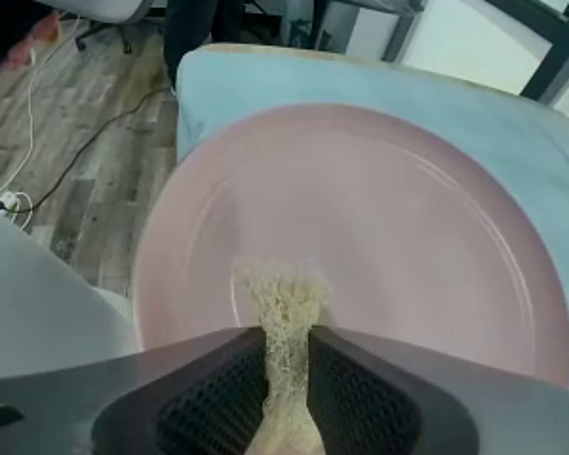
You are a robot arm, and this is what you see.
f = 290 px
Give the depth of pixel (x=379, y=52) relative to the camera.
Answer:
1.431 meters
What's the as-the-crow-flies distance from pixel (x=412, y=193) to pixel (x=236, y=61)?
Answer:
0.229 meters
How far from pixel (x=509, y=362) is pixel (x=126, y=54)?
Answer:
2.175 meters
